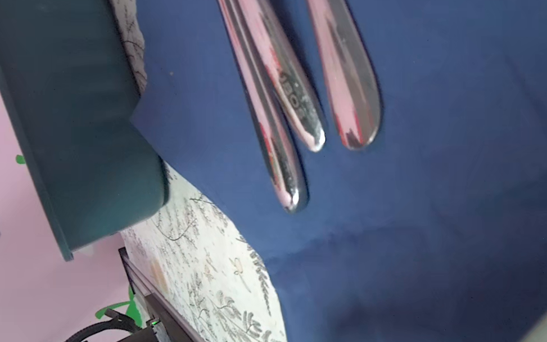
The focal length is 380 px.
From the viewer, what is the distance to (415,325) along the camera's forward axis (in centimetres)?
8.3

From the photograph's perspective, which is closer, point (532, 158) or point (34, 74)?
point (532, 158)

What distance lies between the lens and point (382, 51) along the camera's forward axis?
0.073 meters

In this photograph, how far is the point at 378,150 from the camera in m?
0.082

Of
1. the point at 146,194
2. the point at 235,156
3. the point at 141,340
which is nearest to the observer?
the point at 235,156

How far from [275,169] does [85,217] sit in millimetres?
163

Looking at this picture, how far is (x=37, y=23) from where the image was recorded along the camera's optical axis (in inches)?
9.49

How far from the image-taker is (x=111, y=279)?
0.711 meters

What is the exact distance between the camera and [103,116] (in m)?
0.251

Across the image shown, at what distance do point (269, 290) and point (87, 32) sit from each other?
0.184 m

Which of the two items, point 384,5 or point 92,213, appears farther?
point 92,213

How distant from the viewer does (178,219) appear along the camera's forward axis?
27.9 centimetres

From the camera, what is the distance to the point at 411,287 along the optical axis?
8.2cm

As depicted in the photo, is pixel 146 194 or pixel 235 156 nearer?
pixel 235 156

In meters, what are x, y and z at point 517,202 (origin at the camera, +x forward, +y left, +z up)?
(0.055, -0.040, -0.005)

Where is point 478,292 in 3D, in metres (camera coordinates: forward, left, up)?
(0.067, -0.040, -0.022)

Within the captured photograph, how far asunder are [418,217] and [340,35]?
4.0 cm

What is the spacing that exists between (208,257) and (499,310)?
194 millimetres

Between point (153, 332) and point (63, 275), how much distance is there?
1.067 ft

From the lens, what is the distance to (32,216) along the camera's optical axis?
2.191ft

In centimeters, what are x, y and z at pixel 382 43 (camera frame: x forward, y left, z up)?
(7.2, -2.2, 2.3)

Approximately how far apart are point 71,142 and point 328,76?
193 mm

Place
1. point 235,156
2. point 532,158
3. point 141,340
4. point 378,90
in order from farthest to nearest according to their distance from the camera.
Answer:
point 141,340 > point 235,156 > point 378,90 > point 532,158
